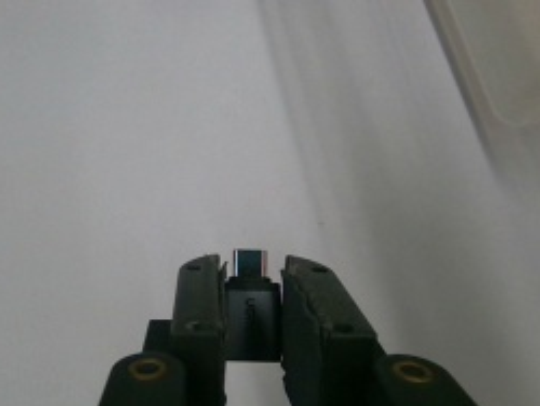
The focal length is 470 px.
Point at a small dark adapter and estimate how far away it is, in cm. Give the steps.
Position in the image: (251, 290)
Edges: (252, 251), (252, 361)
Size in the image = 361 - 251 = 110 px
Actual size: about 2.1 cm
Depth = focal length * actual size / size in the image = 470 * 2.1 / 110 = 9.0 cm
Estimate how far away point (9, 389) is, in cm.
14.8
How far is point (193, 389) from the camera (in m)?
0.073
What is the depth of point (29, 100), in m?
0.175
